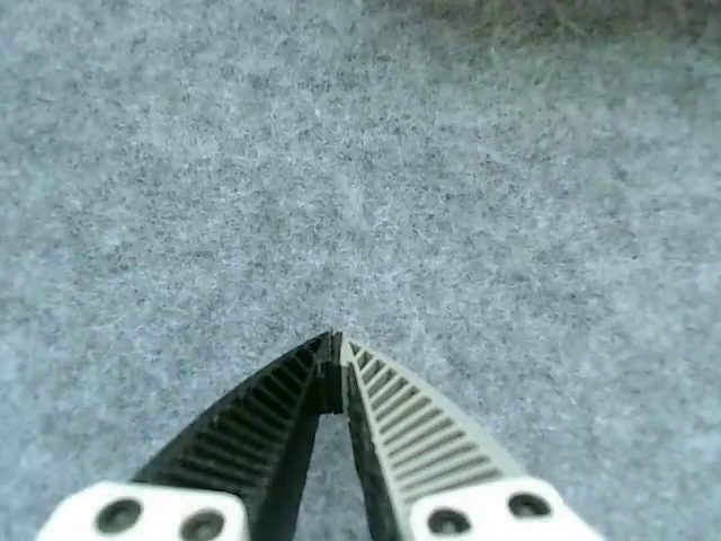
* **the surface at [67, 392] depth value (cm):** 13
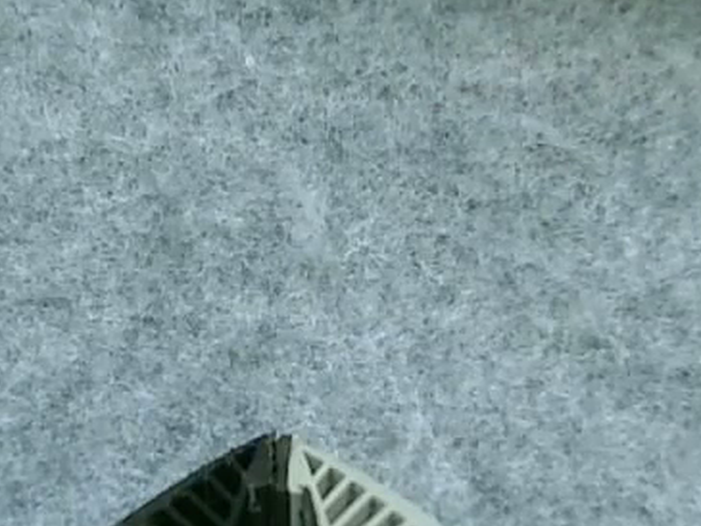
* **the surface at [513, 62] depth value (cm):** 13
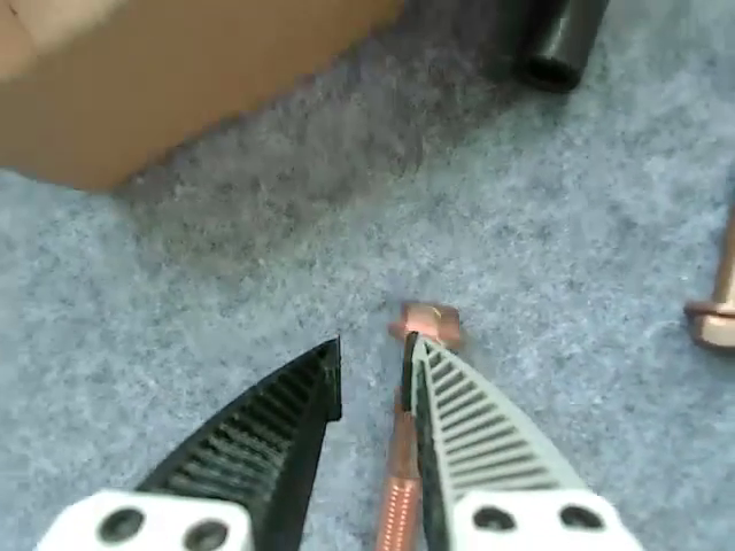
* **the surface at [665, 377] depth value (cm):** 13
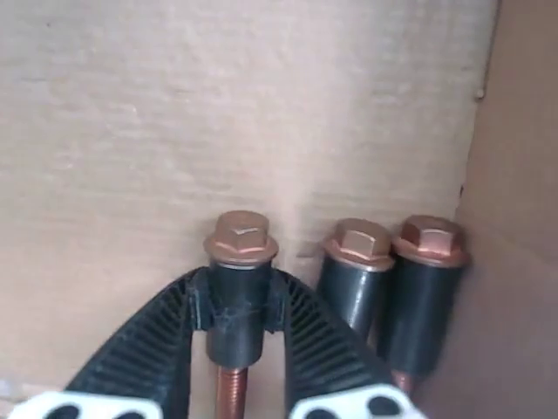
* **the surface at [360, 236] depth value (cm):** 11
